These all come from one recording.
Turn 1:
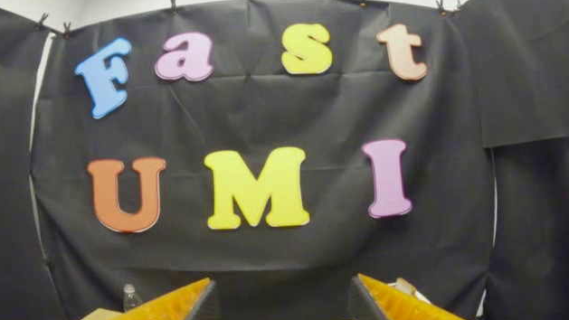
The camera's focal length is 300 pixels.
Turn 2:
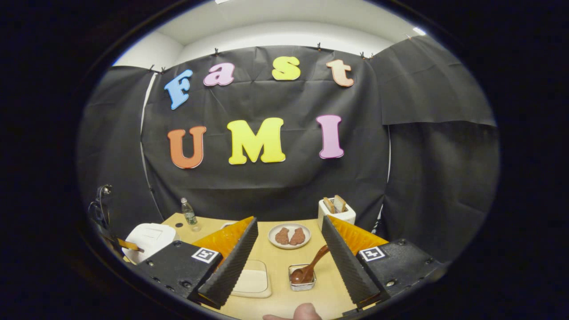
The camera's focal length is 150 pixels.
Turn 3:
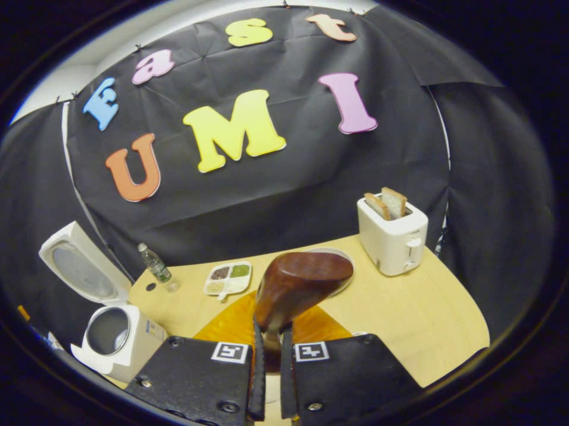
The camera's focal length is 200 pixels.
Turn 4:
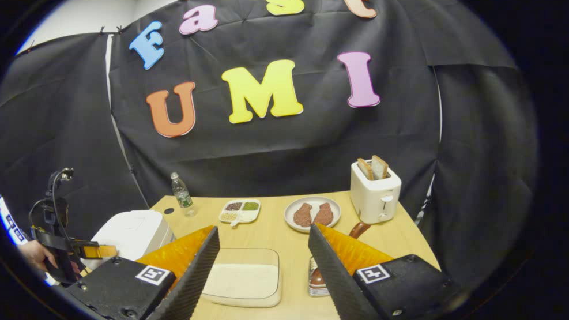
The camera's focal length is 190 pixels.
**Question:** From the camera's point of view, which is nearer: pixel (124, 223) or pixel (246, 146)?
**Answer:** Pixel (124, 223) is in front.

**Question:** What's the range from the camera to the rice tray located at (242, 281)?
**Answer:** Its depth is about 14.1 in.

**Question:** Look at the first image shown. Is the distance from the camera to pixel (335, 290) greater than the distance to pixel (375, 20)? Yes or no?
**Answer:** no

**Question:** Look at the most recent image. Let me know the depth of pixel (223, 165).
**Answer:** Maybe 35.9 in.

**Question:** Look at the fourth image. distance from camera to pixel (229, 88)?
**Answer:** Maybe 32.2 in.

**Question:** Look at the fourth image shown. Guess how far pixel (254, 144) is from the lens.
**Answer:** 34.9 in.

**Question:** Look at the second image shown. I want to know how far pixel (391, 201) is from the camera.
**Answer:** Roughly 31.9 in from the viewpoint.

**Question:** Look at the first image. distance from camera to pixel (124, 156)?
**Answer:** I'd estimate 38.6 in.

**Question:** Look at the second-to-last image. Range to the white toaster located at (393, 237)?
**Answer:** I'd say 14.3 in.

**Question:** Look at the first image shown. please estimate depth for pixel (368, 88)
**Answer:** Around 43.8 in.

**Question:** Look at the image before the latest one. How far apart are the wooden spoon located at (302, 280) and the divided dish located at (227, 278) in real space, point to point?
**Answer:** Somewhere around 22.7 in.

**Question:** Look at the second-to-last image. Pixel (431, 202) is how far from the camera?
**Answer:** Roughly 28.7 in.

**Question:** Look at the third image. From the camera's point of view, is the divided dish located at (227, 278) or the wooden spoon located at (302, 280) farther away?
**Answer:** My answer is the divided dish.

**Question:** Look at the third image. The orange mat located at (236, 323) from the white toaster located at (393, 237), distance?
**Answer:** That's roughly 14.9 in.

